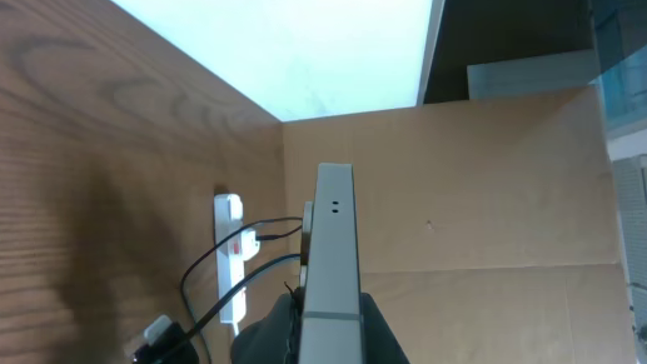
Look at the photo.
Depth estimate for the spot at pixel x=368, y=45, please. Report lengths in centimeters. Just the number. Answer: 64.6
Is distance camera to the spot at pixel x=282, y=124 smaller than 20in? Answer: Nope.
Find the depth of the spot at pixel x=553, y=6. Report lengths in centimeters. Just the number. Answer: 78.1
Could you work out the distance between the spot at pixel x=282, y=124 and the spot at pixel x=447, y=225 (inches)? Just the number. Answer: 19.7
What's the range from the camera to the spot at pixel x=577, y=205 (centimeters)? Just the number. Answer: 92.9
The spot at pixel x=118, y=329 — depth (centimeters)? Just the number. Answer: 41.3
